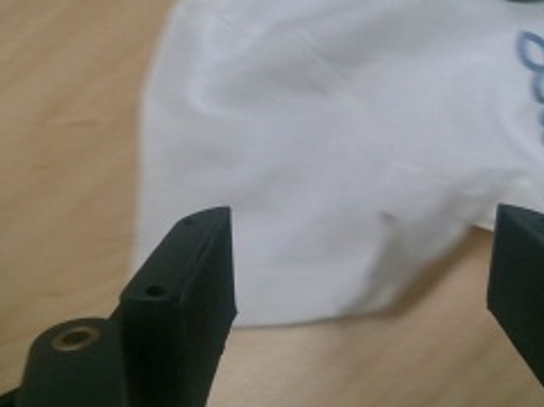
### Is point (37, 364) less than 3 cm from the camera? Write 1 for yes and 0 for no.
0

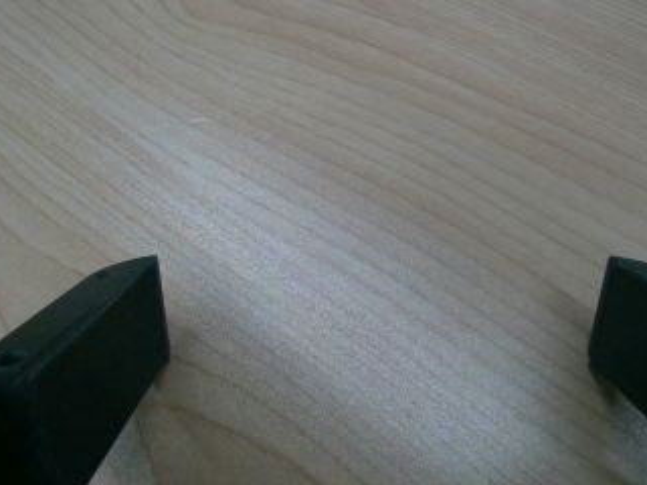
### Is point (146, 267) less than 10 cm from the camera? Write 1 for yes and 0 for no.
1

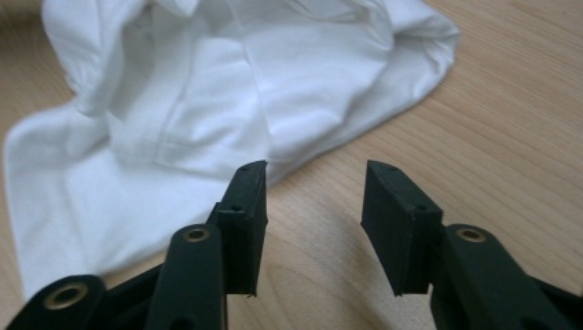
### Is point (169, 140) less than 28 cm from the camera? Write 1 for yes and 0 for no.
1

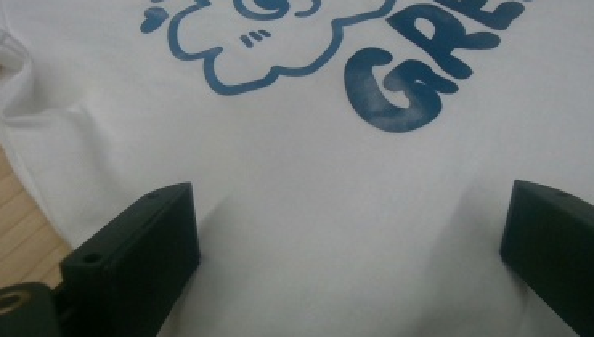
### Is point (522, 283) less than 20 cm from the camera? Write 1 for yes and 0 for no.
1

